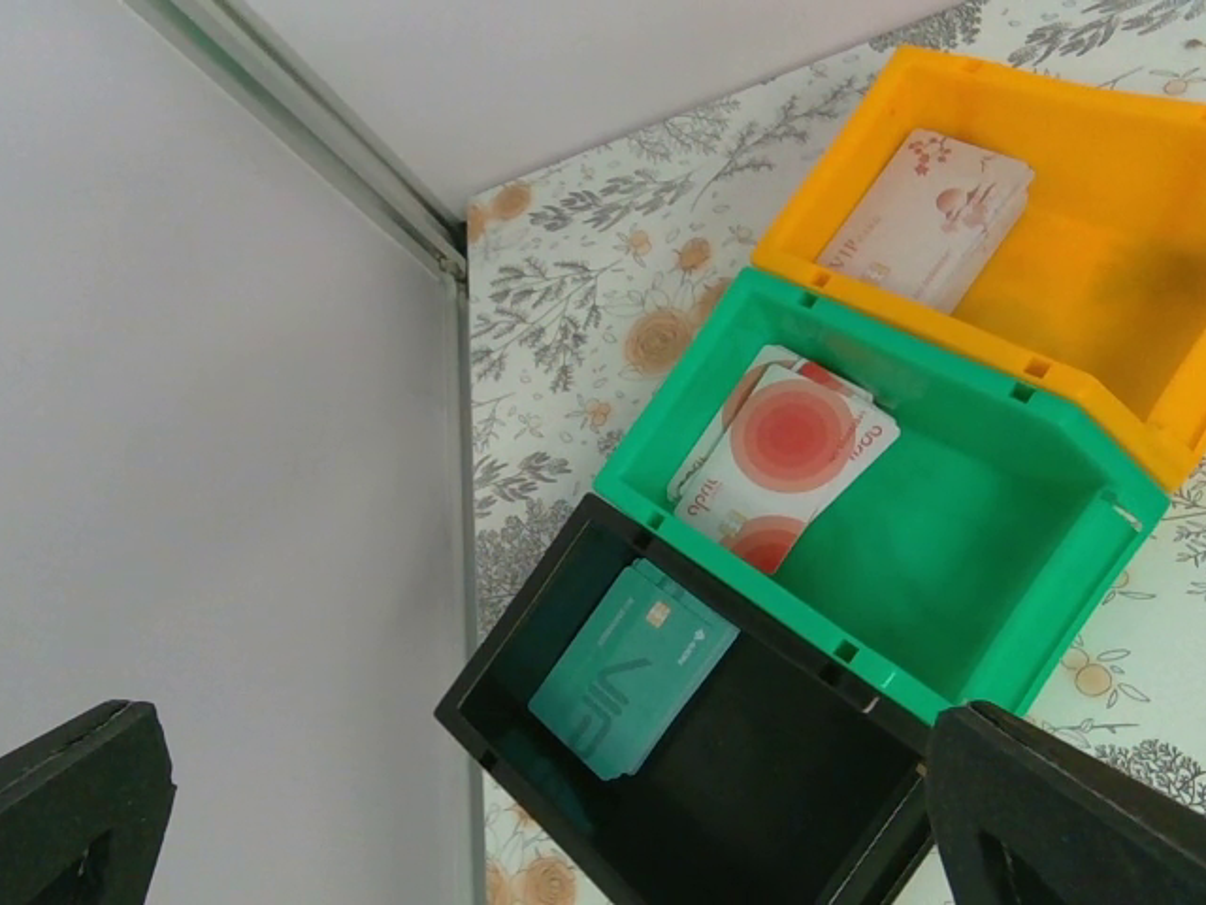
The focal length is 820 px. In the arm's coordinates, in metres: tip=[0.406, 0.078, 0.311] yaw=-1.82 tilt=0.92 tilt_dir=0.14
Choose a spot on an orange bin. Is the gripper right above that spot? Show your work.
Orange bin: at (1156, 272)
Spot straight below the gripper: (869, 770)
Offset right in the image ≈ 0.150 m
Offset up in the image ≈ 0.198 m
Image right, in the arm's axes = (cos(yaw), sin(yaw)) = (cos(-1.82), sin(-1.82)) = (-0.247, -0.969)
Image up, in the arm's axes = (-sin(yaw), cos(yaw)) = (0.969, -0.247)
Move = offset right * image right + offset up * image up = 0.150 * (-0.247, -0.969) + 0.198 * (0.969, -0.247) = (0.155, -0.194) m
Target = tip + move = (0.406, 0.078) + (0.155, -0.194) = (0.561, -0.116) m
Length of the move = sqrt(0.155^2 + (-0.194)^2) = 0.248 m
Lined up (within 0.02 m)? 0.248 >= 0.02, so no
